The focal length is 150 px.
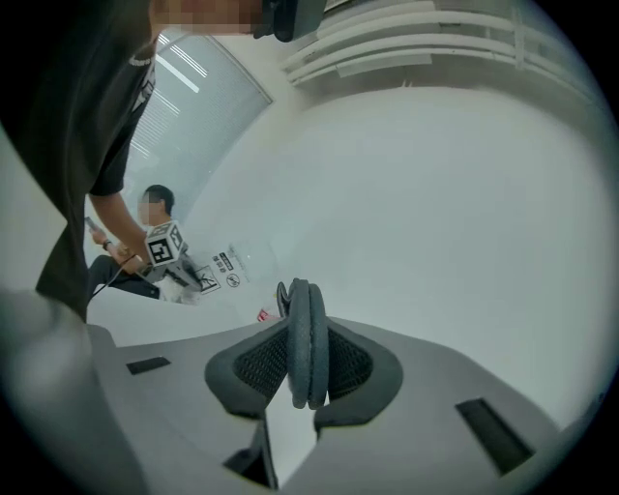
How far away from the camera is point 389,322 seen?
0.344 metres

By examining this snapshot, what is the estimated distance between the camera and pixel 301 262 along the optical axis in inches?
21.38

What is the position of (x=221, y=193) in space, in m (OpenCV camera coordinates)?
(-0.607, -0.362, 0.907)

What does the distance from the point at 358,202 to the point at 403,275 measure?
0.978ft

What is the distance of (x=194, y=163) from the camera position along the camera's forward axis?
2.921 feet

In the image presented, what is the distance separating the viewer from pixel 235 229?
74.4cm

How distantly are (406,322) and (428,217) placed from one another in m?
0.322

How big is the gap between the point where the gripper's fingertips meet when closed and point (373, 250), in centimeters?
39.0

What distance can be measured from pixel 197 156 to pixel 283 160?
0.752 meters

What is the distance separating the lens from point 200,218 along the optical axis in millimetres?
931

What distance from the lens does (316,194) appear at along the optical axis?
2.056 ft

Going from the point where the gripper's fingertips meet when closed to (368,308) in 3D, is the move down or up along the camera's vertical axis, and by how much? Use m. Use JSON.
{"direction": "down", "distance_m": 0.131}

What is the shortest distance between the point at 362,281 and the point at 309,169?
1.996ft

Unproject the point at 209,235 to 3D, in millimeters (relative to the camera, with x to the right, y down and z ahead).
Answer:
(-639, -64, 836)

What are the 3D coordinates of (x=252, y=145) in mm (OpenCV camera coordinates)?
(-426, -767, 953)

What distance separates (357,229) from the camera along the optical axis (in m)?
0.483

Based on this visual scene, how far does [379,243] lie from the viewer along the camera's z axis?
1.415 ft

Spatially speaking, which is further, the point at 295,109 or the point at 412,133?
the point at 295,109

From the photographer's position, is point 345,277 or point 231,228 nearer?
point 345,277

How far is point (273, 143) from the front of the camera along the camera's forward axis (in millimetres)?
881

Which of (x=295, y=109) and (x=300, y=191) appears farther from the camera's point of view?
(x=295, y=109)

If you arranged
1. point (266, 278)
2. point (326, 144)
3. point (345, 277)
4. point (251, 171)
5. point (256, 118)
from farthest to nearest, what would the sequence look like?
point (256, 118)
point (251, 171)
point (326, 144)
point (266, 278)
point (345, 277)

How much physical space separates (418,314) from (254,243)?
68.4cm

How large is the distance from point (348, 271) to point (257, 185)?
27.95 inches

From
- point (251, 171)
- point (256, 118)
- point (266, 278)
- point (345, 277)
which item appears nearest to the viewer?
point (345, 277)

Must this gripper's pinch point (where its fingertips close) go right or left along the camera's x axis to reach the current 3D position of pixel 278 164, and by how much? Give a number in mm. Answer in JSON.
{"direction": "left", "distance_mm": 177}

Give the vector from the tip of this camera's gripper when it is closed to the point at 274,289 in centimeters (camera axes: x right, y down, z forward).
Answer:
(-12.8, 12.2, 44.6)
